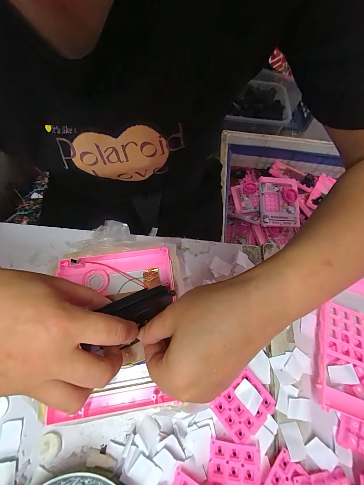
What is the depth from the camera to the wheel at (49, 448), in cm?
22.3
